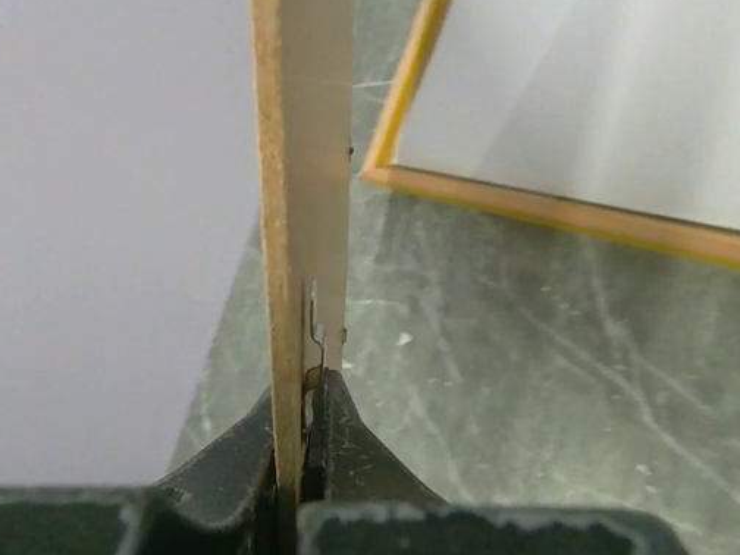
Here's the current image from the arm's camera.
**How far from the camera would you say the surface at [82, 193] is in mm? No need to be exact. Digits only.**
611

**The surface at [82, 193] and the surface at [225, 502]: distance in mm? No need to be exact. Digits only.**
611

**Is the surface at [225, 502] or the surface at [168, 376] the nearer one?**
surface at [225, 502]

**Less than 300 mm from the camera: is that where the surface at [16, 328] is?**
no

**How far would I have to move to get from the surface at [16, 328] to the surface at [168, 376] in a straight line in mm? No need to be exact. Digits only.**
183

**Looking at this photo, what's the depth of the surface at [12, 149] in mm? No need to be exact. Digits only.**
558

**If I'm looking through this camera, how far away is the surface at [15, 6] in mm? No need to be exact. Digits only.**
531

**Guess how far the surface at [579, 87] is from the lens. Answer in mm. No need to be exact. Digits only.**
509

